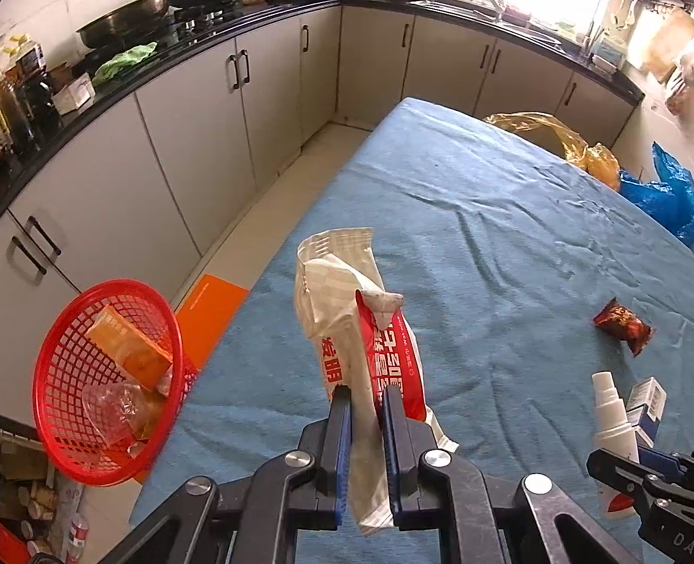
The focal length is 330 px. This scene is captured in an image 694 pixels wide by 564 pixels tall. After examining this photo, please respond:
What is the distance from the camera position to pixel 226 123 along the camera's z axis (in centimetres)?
93.4

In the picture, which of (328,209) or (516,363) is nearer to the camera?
(516,363)

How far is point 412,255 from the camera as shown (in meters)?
0.318

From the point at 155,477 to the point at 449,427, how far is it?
240 millimetres

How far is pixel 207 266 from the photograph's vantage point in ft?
3.803

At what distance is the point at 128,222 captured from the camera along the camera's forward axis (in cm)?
72.0

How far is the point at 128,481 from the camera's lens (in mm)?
724

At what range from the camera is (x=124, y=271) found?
0.762m

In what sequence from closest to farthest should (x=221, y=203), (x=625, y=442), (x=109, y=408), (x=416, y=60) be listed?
(x=625, y=442) → (x=109, y=408) → (x=221, y=203) → (x=416, y=60)

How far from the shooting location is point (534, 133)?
844 mm

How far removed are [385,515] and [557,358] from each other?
0.255 m

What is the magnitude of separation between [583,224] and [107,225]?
98.5 cm

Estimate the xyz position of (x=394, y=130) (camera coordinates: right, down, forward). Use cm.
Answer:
(6.7, -22.8, 44.6)

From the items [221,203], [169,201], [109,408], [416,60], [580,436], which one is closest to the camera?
[580,436]

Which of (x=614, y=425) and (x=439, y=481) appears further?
(x=614, y=425)

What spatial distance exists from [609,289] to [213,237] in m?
1.190

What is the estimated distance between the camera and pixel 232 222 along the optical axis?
1.230 m

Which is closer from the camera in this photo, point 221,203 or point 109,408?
point 109,408

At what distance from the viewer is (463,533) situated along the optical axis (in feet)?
0.150

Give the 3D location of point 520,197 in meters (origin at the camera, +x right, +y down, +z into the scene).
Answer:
(0.233, -0.120, 0.388)

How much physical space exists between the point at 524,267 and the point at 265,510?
0.348 m

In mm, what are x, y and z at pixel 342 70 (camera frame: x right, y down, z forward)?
(-40, -1107, 1435)

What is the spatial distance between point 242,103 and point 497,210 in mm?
955
